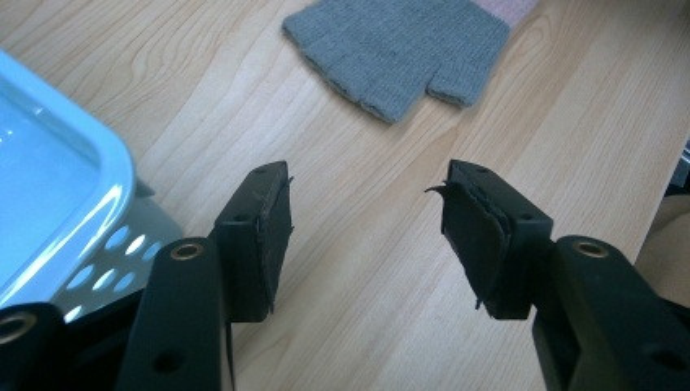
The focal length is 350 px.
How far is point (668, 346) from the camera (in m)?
0.05
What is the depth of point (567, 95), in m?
0.22
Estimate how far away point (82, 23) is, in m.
0.20
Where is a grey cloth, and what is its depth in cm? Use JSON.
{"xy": [391, 49], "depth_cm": 20.6}
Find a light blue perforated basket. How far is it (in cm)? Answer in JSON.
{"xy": [85, 232], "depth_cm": 8.4}
